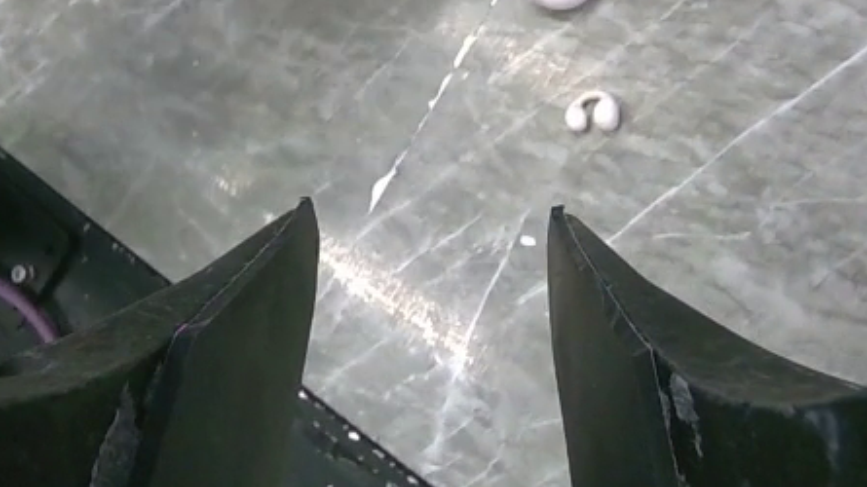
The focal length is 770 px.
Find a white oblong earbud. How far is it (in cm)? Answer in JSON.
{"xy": [604, 113], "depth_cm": 38.9}
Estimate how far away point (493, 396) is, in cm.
39.2
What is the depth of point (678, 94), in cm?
39.2
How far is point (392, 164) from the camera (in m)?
0.428
